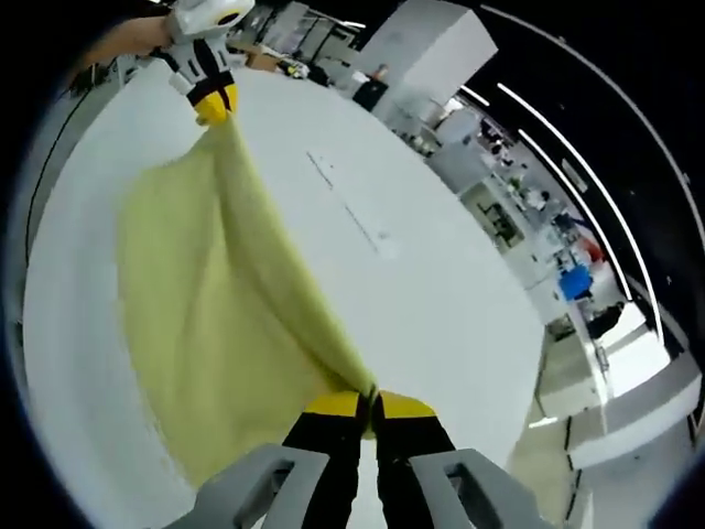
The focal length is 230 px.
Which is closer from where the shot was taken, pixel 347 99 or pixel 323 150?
pixel 323 150

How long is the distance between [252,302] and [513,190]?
17.644 ft

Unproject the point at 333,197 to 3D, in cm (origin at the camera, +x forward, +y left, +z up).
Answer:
(38.6, 5.5, 15.1)

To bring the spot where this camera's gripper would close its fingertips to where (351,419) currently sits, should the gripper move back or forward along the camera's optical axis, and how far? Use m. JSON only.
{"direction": "back", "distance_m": 0.047}

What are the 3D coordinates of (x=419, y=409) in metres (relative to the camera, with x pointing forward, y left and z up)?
(0.088, -0.023, -0.053)

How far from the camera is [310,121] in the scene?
542mm

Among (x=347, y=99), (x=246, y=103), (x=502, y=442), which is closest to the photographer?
(x=502, y=442)

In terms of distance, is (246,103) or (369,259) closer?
(369,259)

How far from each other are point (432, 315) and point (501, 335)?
0.237 metres

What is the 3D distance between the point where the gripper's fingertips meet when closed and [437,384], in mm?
199

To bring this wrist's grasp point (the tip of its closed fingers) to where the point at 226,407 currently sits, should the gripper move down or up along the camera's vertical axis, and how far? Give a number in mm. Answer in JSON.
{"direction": "down", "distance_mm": 32}

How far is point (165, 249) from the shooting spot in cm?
14.9

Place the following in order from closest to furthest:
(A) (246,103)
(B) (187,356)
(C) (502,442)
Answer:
(B) (187,356) < (C) (502,442) < (A) (246,103)

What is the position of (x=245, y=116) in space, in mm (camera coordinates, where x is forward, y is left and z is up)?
(398, 288, 404)

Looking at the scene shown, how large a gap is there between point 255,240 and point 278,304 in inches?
1.91

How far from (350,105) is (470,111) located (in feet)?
5.092

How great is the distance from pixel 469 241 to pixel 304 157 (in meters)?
0.501

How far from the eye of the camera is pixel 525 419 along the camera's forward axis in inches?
13.95

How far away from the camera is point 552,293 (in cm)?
158.8

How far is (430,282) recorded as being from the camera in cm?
40.3

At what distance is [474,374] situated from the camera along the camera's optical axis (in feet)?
1.111

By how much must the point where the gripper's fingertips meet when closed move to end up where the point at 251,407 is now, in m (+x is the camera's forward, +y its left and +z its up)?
(0.004, 0.089, -0.030)

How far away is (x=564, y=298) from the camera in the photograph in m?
1.546

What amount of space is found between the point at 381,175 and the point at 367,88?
2338 mm

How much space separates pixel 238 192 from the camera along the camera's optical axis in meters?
0.156

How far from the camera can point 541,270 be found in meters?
1.629

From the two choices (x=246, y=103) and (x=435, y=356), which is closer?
(x=435, y=356)
